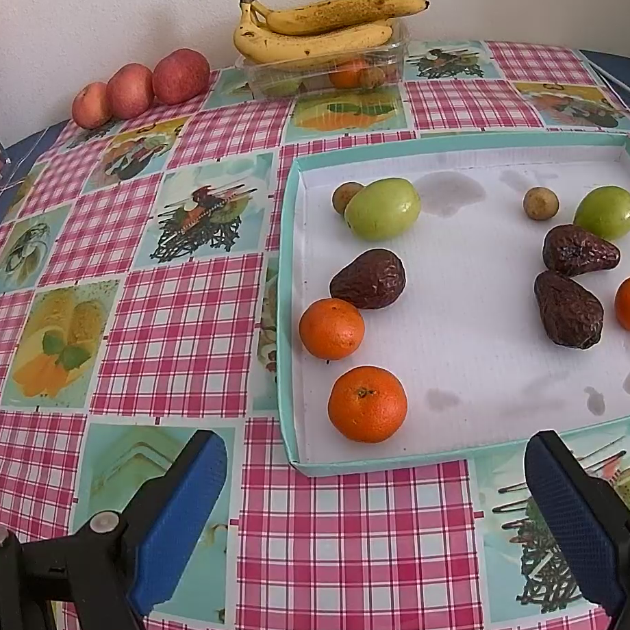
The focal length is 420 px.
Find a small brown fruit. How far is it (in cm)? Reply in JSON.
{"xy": [539, 202], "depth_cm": 26.9}
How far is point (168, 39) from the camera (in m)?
0.451
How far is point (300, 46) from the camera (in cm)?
35.6
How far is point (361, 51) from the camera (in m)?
0.353
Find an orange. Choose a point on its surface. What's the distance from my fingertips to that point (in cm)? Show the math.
Where the fingertips would meet: pixel (376, 437), depth: about 12.9 cm
Orange: pixel (368, 402), depth: about 19.5 cm
Ahead = object depth - fingertip depth = 19.5 - 12.9 = 6.6 cm
Right of the fingertips: about -0.3 cm
Down from the fingertips: about 0.2 cm
Straight-line distance = sqrt(ahead^2 + right^2 + down^2) = sqrt(6.6^2 + (-0.3)^2 + 0.2^2) = 6.6 cm
